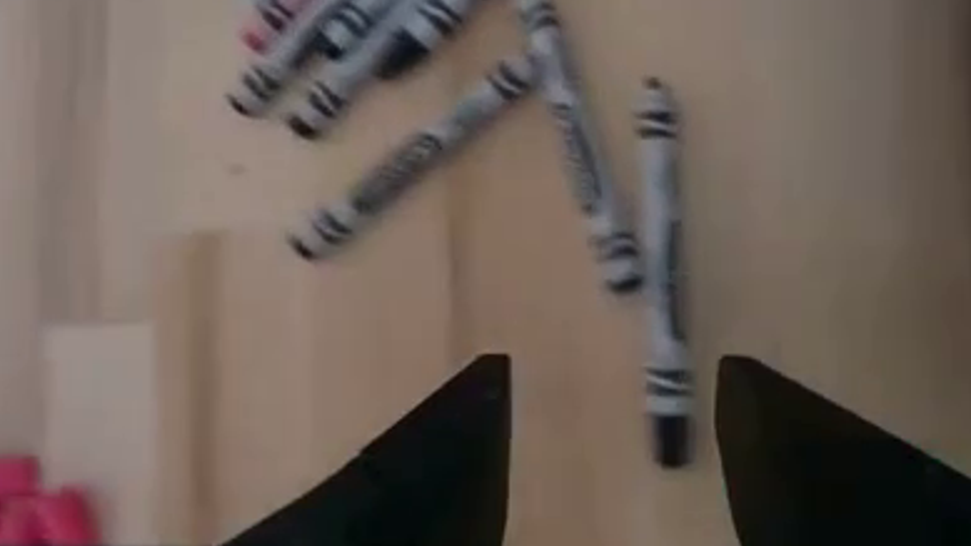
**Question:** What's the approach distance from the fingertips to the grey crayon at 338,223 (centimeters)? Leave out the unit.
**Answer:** 10.7

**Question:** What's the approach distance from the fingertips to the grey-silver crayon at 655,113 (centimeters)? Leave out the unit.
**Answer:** 9.7

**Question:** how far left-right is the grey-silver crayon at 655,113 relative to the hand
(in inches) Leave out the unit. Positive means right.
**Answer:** 0.6

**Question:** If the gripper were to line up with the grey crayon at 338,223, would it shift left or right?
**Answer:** left

